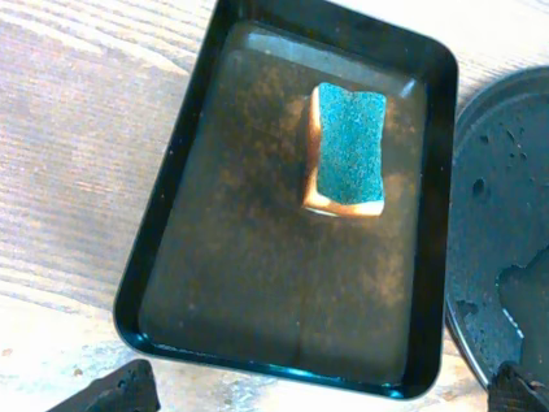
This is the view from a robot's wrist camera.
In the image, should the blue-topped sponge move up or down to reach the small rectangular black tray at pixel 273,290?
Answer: down
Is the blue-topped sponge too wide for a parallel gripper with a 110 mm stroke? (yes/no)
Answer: no
